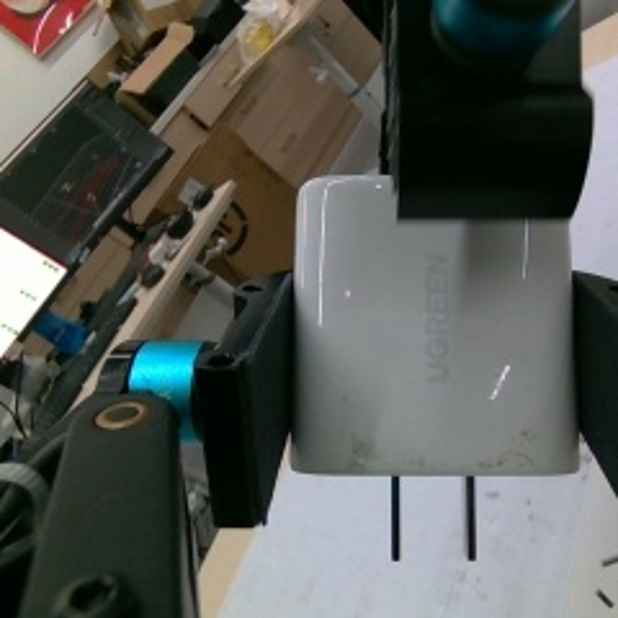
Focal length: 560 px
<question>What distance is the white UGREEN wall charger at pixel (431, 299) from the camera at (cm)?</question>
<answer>8 cm.</answer>
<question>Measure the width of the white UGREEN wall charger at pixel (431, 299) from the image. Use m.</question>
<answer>0.04 m.</answer>
